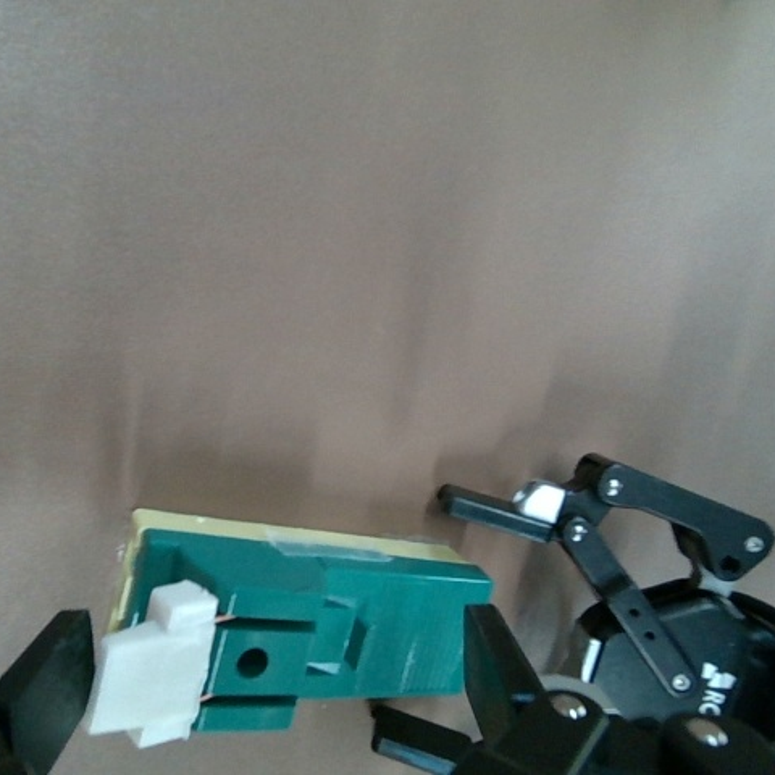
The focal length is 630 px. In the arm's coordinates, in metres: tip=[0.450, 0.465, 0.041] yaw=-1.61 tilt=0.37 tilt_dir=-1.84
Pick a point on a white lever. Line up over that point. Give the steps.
White lever: pixel (149, 669)
Spot straight below the gripper: (280, 617)
Error right in the image ≈ -0.034 m
Error up in the image ≈ -0.001 m
Image right, in the arm's axes = (cos(yaw), sin(yaw)) = (cos(-1.61), sin(-1.61)) = (-0.039, -0.999)
Image up, in the arm's axes = (-sin(yaw), cos(yaw)) = (0.999, -0.039)
Move = error right * image right + error up * image up = -0.034 * (-0.039, -0.999) + (-0.001) * (0.999, -0.039) = (0.000, 0.034) m
New position = tip + move = (0.450, 0.465) + (0.000, 0.034) = (0.450, 0.499) m
Length of the move = sqrt(0.000^2 + 0.034^2) = 0.034 m
Lined up already (within 0.02 m)? 0.034 >= 0.02, so no
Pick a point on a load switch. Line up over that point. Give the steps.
Load switch: pixel (318, 648)
Spot straight below the gripper: (280, 617)
Error right in the image ≈ 0.015 m
Error up in the image ≈ -0.019 m
Image right, in the arm's axes = (cos(yaw), sin(yaw)) = (cos(-1.61), sin(-1.61)) = (-0.039, -0.999)
Image up, in the arm's axes = (-sin(yaw), cos(yaw)) = (0.999, -0.039)
Move = error right * image right + error up * image up = 0.015 * (-0.039, -0.999) + (-0.019) * (0.999, -0.039) = (-0.020, -0.014) m
New position = tip + move = (0.450, 0.465) + (-0.020, -0.014) = (0.430, 0.451) m
Length of the move = sqrt((-0.020)^2 + (-0.014)^2) = 0.024 m
Lined up already (within 0.02 m)? 0.024 >= 0.02, so no
